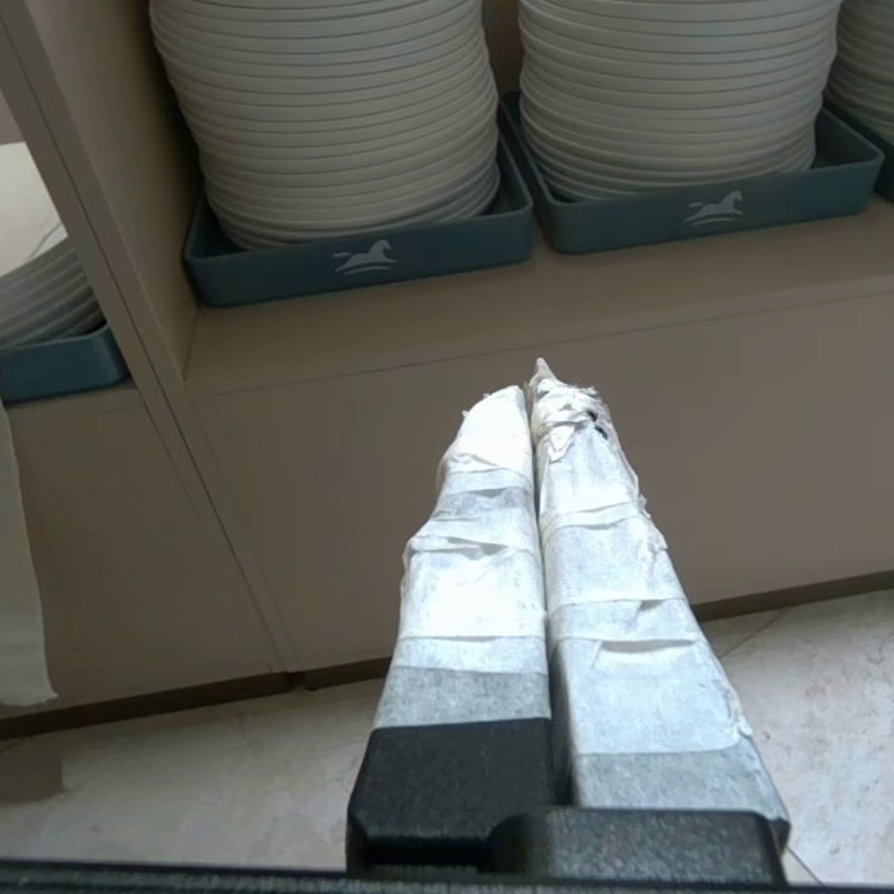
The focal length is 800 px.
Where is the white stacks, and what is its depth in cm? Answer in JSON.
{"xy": [335, 112], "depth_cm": 52.7}
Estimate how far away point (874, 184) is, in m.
0.614
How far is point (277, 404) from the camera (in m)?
0.561
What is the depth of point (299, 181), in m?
0.559
